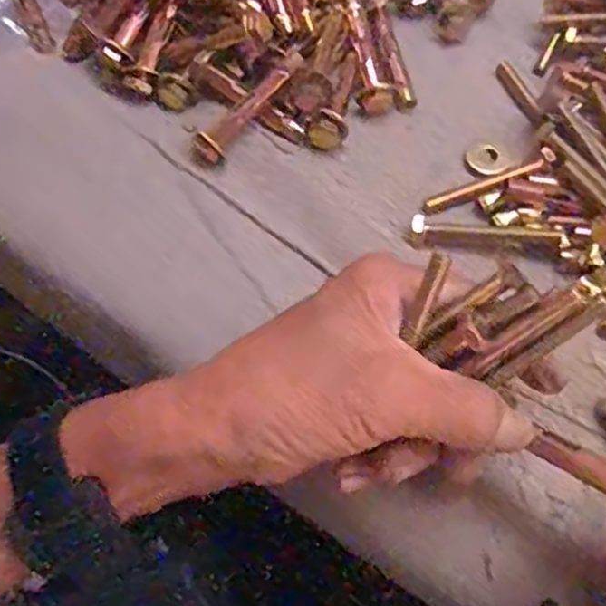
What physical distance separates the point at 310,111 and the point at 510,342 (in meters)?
0.158

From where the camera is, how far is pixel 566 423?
0.887 ft

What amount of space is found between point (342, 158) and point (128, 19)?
120 millimetres

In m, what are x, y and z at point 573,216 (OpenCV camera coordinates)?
(0.119, -0.038, 0.303)

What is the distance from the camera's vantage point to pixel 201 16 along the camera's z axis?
13.21 inches

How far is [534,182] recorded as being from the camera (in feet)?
1.019

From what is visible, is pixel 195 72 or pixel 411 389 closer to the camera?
pixel 411 389

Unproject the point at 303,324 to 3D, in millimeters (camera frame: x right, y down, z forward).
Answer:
(0, 7, 230)

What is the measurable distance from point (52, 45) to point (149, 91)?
63mm

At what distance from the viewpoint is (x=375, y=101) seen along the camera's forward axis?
1.103 feet

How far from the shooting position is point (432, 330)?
236 millimetres

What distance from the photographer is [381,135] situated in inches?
13.54

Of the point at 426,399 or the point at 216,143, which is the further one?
the point at 216,143

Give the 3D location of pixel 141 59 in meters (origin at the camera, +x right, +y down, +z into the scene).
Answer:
(-0.076, -0.116, 0.339)

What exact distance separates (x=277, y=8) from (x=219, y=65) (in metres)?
0.039

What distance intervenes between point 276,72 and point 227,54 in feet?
0.104

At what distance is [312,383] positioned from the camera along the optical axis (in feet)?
0.726

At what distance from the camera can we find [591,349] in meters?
0.280

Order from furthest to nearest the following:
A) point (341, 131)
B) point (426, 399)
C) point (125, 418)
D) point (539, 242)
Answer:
1. point (341, 131)
2. point (539, 242)
3. point (125, 418)
4. point (426, 399)

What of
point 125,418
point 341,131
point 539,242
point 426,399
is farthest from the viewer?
point 341,131

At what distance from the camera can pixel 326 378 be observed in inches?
8.70

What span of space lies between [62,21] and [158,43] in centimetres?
6.4

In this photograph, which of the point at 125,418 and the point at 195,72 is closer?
the point at 125,418
